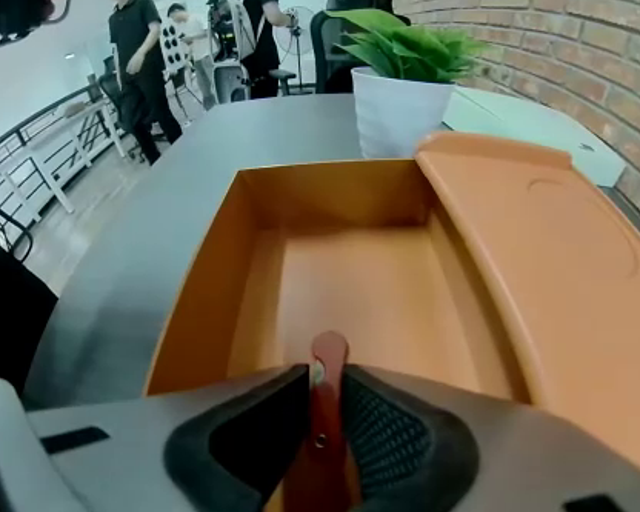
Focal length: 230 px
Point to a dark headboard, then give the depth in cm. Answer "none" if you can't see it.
none
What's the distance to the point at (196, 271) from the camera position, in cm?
About 9.9 cm.
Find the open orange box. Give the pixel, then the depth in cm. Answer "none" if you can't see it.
(368, 297), 14.5 cm
